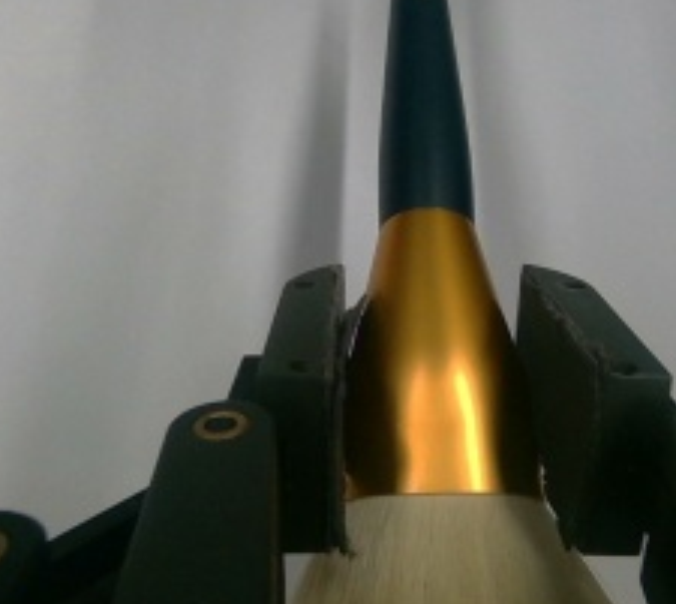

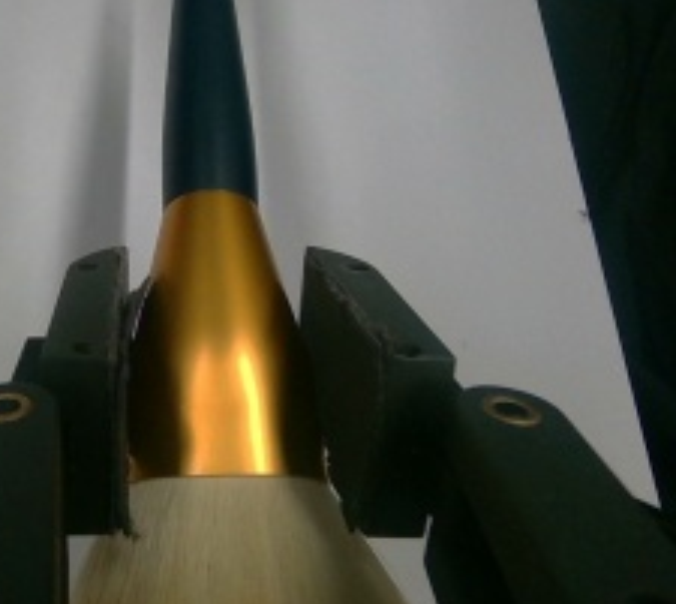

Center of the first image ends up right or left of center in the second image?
Left
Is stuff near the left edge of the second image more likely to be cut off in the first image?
No
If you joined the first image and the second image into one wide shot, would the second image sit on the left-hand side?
No
